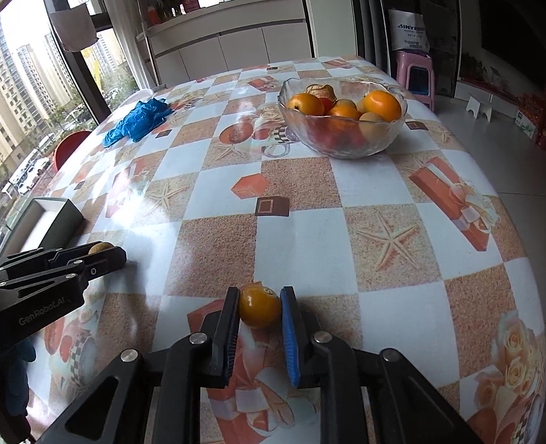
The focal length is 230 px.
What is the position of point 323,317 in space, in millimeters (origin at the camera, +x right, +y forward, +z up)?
(29, 119, -53)

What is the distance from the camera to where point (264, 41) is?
1147 millimetres

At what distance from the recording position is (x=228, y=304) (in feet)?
0.33

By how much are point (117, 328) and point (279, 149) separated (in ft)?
0.71

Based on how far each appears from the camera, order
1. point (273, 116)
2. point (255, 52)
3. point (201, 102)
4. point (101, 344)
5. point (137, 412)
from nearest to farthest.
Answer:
point (137, 412)
point (101, 344)
point (273, 116)
point (201, 102)
point (255, 52)

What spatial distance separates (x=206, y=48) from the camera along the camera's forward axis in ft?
3.81

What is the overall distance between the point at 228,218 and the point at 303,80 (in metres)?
0.18

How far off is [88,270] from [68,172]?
0.41m

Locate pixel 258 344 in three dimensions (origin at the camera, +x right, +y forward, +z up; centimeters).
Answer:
(-0.7, 11.4, -6.7)

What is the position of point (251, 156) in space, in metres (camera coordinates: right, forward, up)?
(-0.021, 0.223, 0.066)

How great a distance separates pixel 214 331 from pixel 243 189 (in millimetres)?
132

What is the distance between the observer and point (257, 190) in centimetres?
18.9

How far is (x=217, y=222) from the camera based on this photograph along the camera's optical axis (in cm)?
17.4

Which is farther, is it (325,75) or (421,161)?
(325,75)

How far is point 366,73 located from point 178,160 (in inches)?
15.08

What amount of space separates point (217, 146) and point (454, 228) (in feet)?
0.81

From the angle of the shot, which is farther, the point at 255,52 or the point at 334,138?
the point at 255,52

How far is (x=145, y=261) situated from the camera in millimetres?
161

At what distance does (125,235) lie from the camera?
0.18m

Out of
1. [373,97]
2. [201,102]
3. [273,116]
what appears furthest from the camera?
[201,102]

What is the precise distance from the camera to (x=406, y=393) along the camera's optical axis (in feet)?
0.16

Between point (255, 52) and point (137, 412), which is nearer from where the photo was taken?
point (137, 412)

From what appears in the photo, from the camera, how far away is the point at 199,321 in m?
0.13
